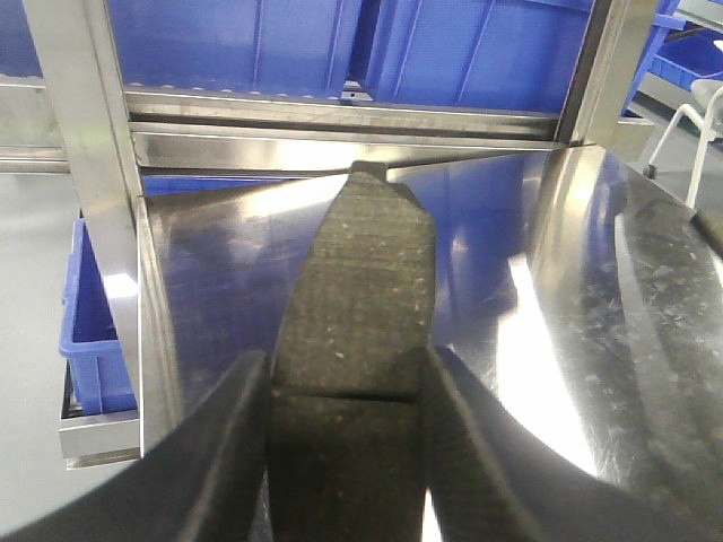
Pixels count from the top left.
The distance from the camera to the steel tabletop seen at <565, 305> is 50 centimeters.
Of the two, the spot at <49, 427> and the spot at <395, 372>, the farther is the spot at <49, 427>.
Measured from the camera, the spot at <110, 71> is 54 centimeters away.
